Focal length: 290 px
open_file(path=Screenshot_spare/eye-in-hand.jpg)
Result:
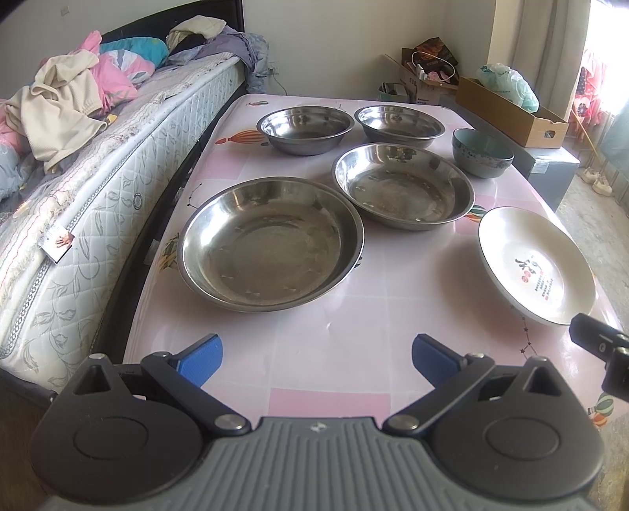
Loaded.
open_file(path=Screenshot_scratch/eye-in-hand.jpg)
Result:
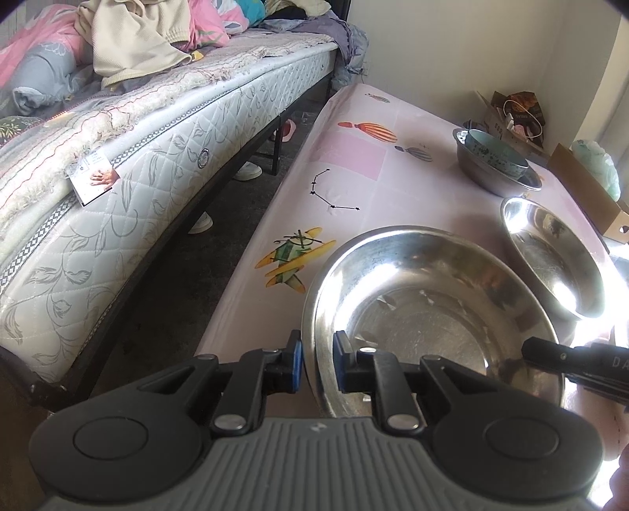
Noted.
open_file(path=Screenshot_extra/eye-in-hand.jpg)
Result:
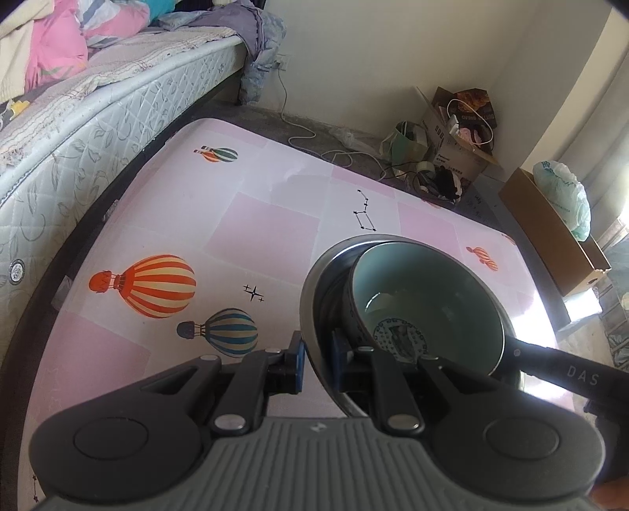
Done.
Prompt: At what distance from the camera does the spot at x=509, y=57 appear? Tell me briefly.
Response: Depth: 101.1 cm.

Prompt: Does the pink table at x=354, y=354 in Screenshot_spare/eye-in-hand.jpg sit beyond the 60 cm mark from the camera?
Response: No

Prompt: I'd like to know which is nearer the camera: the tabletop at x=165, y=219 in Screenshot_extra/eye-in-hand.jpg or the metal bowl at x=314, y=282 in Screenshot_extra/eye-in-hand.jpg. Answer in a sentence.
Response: The nearer one is the metal bowl.

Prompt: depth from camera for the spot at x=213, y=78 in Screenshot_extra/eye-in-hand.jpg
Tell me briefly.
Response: Roughly 91.0 cm from the viewpoint.

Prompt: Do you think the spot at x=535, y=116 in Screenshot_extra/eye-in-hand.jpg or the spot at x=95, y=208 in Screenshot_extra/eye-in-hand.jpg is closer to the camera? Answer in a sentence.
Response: The spot at x=95, y=208 in Screenshot_extra/eye-in-hand.jpg is in front.

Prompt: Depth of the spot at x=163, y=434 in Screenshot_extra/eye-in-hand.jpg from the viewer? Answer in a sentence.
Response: Its depth is about 5.1 cm.

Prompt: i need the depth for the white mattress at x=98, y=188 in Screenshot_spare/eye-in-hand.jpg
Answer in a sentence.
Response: Its depth is about 48.2 cm.

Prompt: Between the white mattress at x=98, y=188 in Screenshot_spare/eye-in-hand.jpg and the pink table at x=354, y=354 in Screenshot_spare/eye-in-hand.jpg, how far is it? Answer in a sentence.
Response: It comes to 60.2 cm.

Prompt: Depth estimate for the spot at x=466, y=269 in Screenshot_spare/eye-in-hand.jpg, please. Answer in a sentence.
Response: The spot at x=466, y=269 in Screenshot_spare/eye-in-hand.jpg sits about 31.1 cm away.

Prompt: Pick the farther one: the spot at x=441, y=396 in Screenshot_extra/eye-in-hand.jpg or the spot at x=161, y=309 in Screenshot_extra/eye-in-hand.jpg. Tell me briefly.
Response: The spot at x=161, y=309 in Screenshot_extra/eye-in-hand.jpg, I'd say.

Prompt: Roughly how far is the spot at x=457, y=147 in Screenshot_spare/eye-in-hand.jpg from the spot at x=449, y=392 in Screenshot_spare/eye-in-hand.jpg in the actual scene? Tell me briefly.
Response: About 46.2 cm, straight-line.

